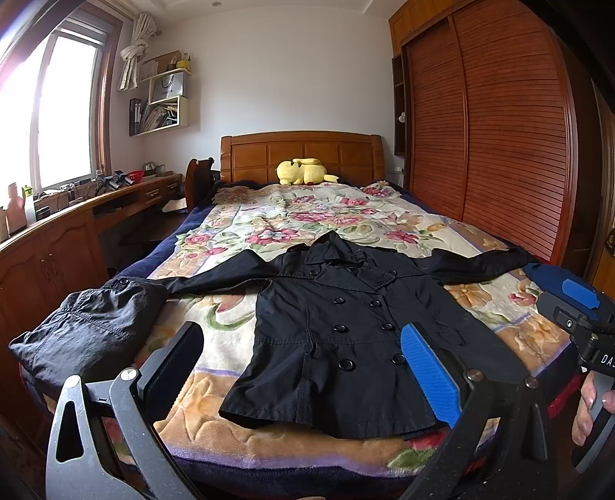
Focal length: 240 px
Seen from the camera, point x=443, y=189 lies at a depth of 121.9 cm.
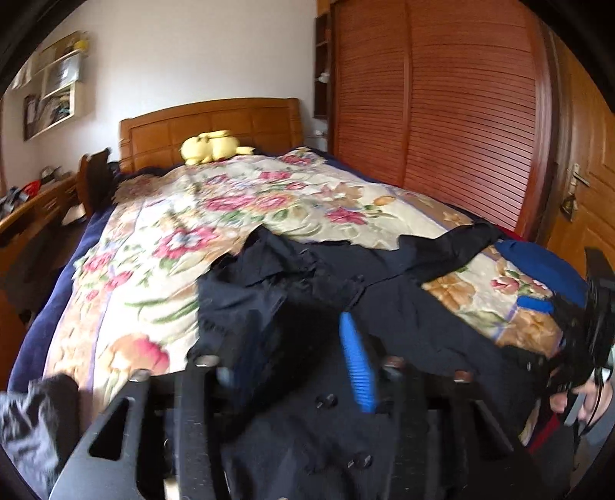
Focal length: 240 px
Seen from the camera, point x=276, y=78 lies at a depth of 145.6 cm.
